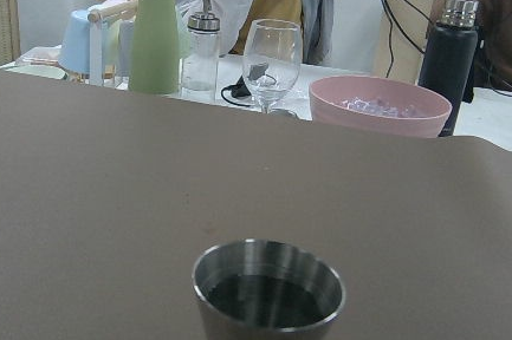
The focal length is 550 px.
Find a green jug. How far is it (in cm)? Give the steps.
Location: (155, 54)
Endpoints: (132, 34), (176, 36)
Span in pixels = √((176 − 132)² + (36 − 34)²) = 44 px
True span ≈ 5.8 cm
Depth = focal length × true span / span in pixels = 550 × 5.8 / 44 = 72.5 cm
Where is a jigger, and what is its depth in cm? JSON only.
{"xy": [271, 298], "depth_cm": 18.9}
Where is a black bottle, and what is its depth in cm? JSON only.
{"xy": [452, 40], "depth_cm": 83.2}
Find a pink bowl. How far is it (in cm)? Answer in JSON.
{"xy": [423, 126], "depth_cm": 69.8}
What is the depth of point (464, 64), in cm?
84.1
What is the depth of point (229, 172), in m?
0.503
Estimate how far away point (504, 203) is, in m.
0.486
